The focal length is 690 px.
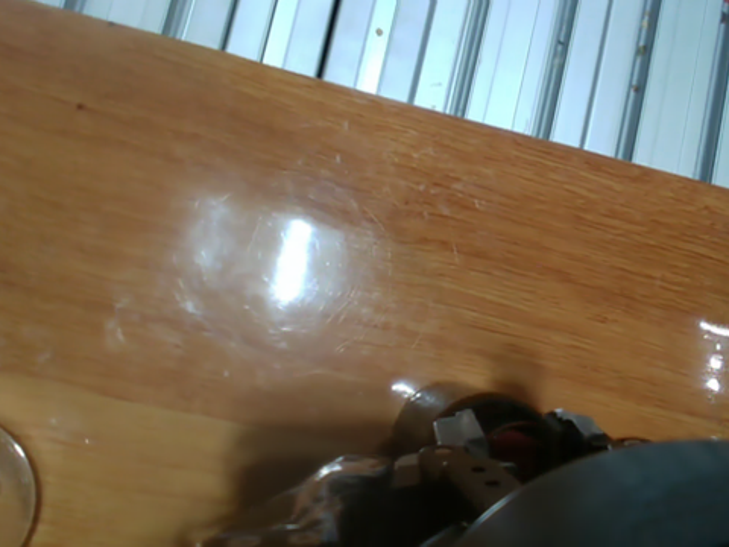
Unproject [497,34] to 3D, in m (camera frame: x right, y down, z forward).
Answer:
(0.068, -0.122, 0.350)

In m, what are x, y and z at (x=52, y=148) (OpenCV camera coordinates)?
(-0.137, -0.055, 0.312)

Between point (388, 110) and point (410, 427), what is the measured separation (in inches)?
5.93

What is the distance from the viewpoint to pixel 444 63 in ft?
1.13

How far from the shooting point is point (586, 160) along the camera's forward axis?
1.126 ft

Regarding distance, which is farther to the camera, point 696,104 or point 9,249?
point 696,104

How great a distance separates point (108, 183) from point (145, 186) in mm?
15

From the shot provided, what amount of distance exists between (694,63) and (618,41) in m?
0.04

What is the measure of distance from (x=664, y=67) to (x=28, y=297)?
33.0cm

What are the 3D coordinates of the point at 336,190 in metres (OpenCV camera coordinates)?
(-0.013, -0.039, 0.325)

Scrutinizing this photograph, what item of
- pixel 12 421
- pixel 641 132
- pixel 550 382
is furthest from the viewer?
pixel 641 132

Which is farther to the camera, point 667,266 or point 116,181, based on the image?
point 667,266

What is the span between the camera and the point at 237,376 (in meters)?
0.31

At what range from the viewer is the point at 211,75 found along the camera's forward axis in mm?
324

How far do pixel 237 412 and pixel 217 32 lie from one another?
0.584ft

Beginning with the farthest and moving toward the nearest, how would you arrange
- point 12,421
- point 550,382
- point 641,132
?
point 641,132 → point 550,382 → point 12,421

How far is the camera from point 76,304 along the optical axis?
1.005ft

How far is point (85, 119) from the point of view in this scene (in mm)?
315

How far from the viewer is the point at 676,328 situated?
0.34m

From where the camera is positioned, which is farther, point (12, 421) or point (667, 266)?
point (667, 266)

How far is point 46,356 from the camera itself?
0.993ft

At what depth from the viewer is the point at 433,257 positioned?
32.8 cm

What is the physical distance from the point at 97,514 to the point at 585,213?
26.3 cm
